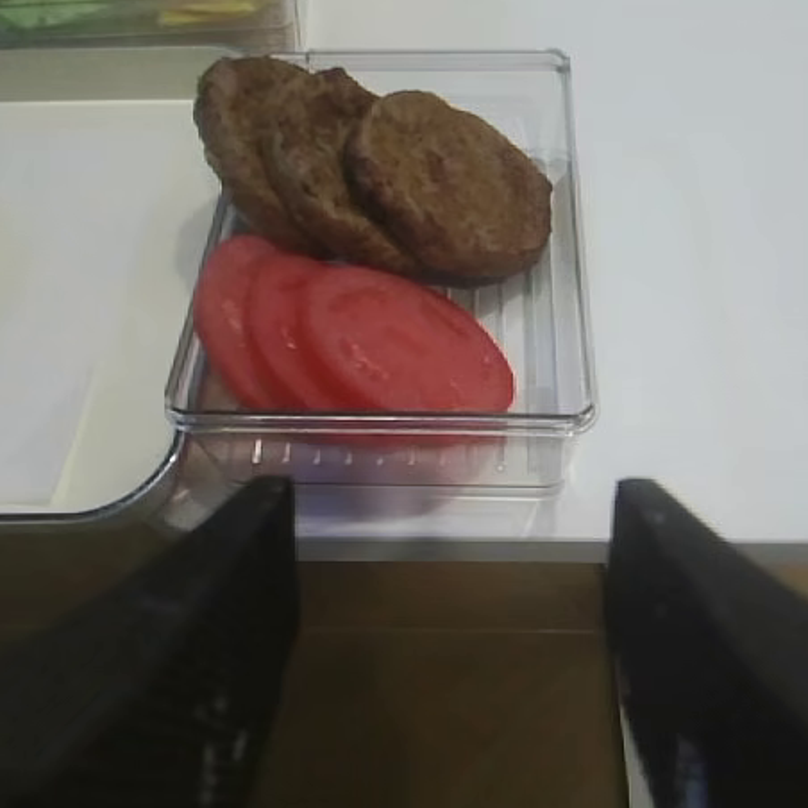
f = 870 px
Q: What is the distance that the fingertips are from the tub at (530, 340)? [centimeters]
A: 22.9 cm
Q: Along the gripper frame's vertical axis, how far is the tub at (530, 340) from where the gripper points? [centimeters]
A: 4.4 cm down
